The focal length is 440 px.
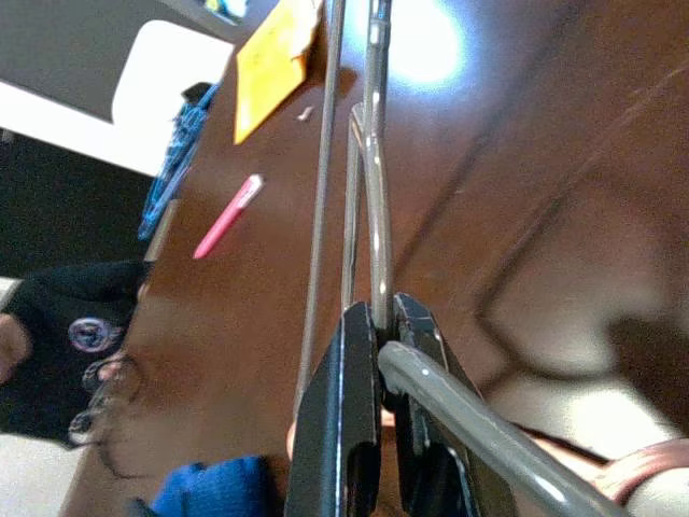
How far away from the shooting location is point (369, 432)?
66 millimetres

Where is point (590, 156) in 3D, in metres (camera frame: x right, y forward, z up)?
(0.086, 0.152, 0.036)

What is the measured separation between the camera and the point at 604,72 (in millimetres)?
156

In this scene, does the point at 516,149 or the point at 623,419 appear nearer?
the point at 623,419

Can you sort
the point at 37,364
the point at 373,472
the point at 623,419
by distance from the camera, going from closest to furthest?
1. the point at 373,472
2. the point at 623,419
3. the point at 37,364

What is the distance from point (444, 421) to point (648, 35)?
15.6 centimetres

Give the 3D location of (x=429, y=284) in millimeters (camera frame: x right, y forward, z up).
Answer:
(38, 195, -11)

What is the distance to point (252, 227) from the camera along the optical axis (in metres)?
0.383

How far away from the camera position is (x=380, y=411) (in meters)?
0.070

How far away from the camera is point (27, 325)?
0.956 meters

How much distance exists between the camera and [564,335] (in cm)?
14.5

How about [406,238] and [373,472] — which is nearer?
[373,472]

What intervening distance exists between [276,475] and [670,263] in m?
0.228

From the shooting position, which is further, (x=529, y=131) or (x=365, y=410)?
(x=529, y=131)

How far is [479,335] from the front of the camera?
0.170m

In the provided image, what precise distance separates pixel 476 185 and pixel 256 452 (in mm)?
214

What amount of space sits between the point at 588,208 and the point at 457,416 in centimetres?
11.7

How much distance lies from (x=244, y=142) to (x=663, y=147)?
0.386 metres

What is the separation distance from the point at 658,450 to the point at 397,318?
0.085m

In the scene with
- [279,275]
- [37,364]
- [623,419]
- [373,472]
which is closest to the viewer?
[373,472]

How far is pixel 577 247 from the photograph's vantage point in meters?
0.148

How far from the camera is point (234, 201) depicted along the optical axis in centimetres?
41.8

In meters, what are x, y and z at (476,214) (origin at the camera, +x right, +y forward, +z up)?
(0.056, 0.185, 0.019)
